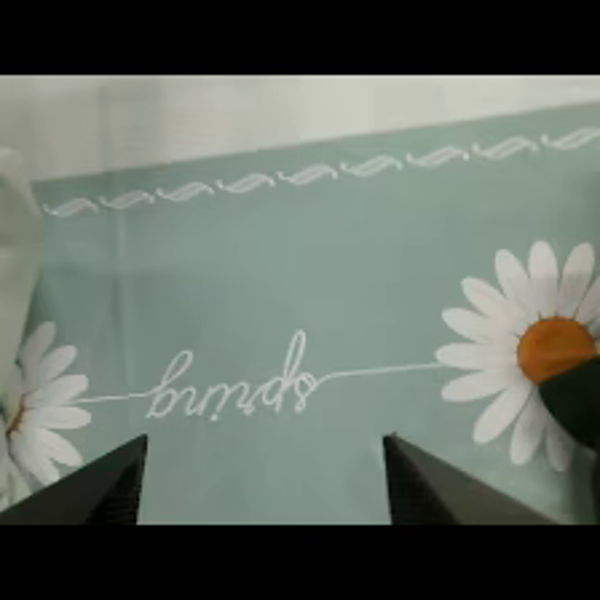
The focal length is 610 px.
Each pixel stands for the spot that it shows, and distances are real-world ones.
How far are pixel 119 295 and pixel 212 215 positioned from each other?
7.4 centimetres

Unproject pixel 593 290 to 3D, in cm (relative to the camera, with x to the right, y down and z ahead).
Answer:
(17.3, -2.3, 31.9)

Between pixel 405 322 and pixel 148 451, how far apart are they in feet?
0.54

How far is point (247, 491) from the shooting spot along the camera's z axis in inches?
13.58

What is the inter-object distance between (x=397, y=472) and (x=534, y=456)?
17.1 centimetres

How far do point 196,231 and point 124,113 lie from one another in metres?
0.09

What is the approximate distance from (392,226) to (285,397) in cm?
11.3

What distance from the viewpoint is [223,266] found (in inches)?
14.06

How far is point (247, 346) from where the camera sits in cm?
35.1

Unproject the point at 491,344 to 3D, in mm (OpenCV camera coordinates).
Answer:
(123, 5, 326)

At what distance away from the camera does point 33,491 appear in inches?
14.53

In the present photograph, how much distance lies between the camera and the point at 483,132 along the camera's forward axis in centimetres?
33.7

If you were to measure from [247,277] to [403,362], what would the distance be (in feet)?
0.33

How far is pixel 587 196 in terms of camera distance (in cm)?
32.4

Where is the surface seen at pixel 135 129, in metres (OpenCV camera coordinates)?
(-0.075, -0.124, 0.371)

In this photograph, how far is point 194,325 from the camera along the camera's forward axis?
0.36m

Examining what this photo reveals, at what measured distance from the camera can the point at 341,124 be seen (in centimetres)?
35.1

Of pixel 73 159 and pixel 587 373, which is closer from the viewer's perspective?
pixel 587 373

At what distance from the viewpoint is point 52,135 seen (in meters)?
0.38
